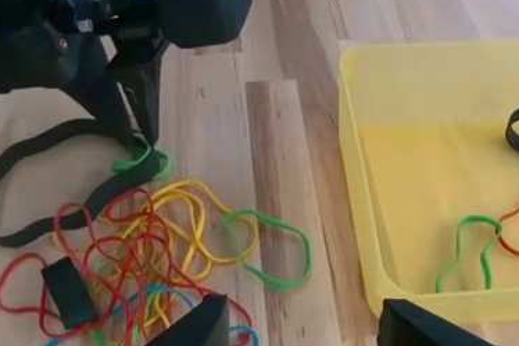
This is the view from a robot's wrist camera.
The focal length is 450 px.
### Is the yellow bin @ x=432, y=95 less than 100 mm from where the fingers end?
no

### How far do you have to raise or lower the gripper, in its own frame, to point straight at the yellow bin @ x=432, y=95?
up: 35 mm

